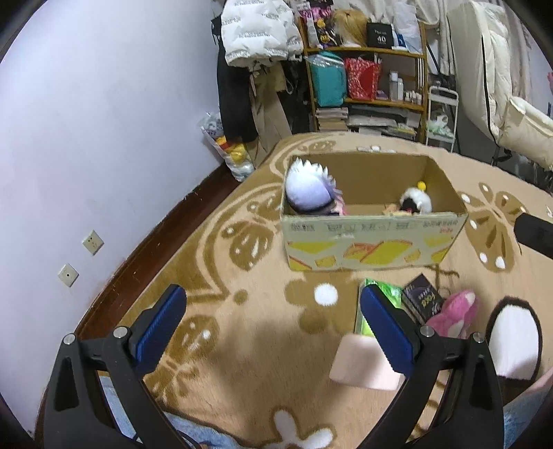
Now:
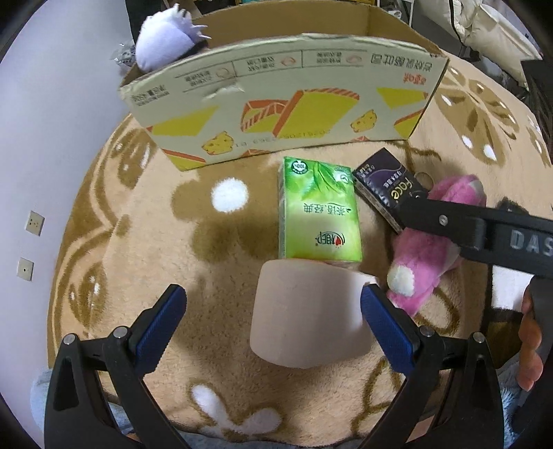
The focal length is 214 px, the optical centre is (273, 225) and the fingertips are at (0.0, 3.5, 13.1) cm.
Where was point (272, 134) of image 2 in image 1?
[359, 261]
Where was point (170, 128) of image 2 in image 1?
[302, 246]
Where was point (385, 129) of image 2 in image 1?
[425, 259]
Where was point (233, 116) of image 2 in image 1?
[341, 249]
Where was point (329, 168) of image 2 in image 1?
[389, 287]
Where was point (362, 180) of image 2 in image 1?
[406, 294]
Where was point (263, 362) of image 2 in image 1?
[333, 397]
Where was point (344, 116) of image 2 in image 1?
[402, 253]
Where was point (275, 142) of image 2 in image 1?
[358, 265]
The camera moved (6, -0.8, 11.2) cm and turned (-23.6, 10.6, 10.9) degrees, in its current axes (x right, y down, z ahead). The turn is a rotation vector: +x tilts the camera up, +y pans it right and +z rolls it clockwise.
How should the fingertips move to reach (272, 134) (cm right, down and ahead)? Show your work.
In image 1: (359, 261)
Lens distortion: too large to triangulate
Depth ≈ 16.6 cm
Right of the camera ≈ -0.1 cm
Down from the camera ≈ -7.5 cm
Offset = (right, down, depth) − fingertips = (-0.1, -7.5, 16.6) − (0.0, 3.5, 13.1) = (-0.1, -11.0, 3.5) cm
Would the fingertips close on that exact spot? no
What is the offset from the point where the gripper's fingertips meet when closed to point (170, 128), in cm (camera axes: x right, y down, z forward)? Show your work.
In image 1: (302, 246)
Lens distortion: too large to triangulate
Depth ≈ 13.6 cm
Right of the camera ≈ -7.8 cm
Down from the camera ≈ -7.3 cm
Offset = (right, down, depth) − fingertips = (-7.8, -7.3, 13.6) − (0.0, 3.5, 13.1) = (-7.8, -10.8, 0.5) cm
Would the fingertips close on that exact spot? no
